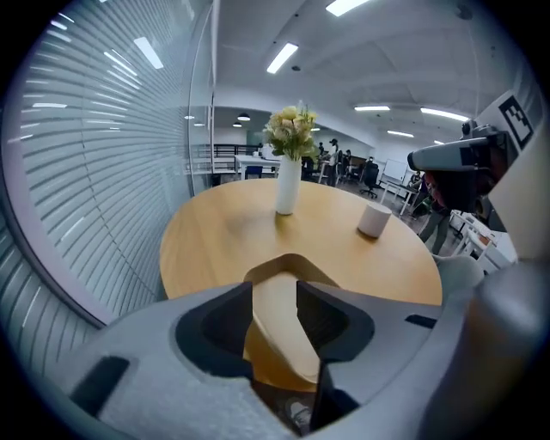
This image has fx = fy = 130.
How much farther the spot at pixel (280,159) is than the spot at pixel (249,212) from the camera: 1.661 m.
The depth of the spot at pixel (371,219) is 0.353 m.
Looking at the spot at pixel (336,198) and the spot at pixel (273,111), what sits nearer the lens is the spot at pixel (336,198).
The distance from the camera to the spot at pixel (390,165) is 4.994 m.
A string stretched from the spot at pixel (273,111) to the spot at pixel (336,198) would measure 4.431 m.
